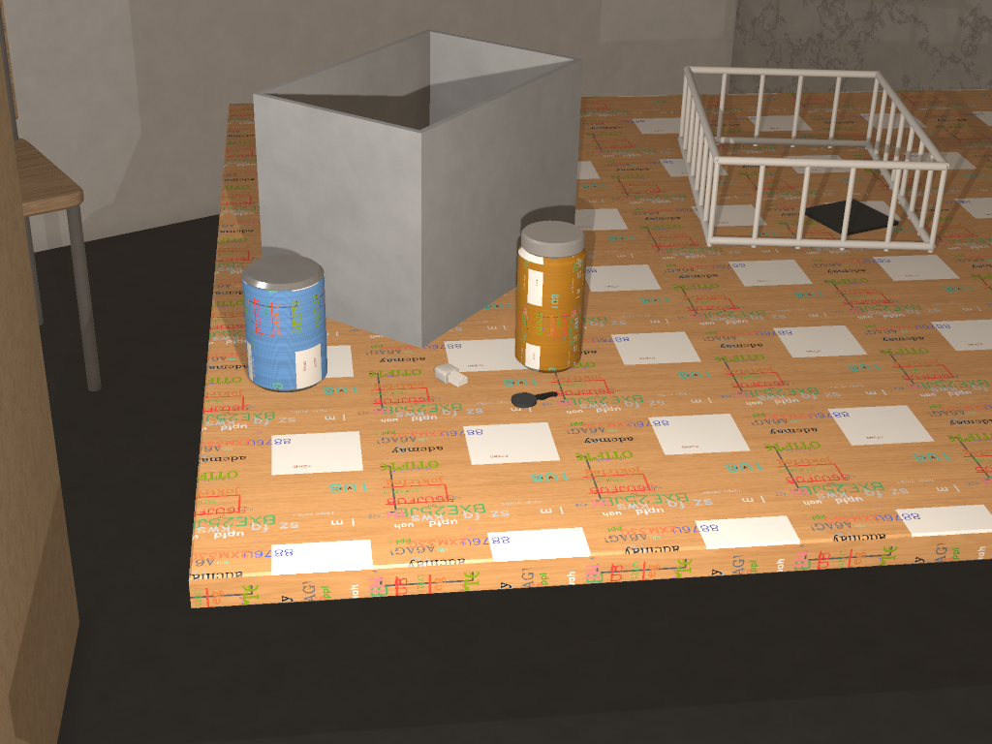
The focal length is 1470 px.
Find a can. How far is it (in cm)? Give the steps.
Location: (285, 323)
Endpoints: (282, 254), (287, 391)
Size in the image = √((287 - 282)² + (391 - 254)²) = 137 px
Real size ≈ 12.6 cm
Distance = focal length × real size / size in the image = 1470 × 12.6 / 137 = 135.2 cm
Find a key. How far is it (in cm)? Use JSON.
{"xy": [530, 398], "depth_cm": 135.3}
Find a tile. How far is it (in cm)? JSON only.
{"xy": [858, 217], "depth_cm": 176.6}
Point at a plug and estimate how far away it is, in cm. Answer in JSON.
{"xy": [449, 375], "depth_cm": 137.7}
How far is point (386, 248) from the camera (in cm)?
142.0
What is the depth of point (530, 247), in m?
1.351
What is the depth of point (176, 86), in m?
3.926
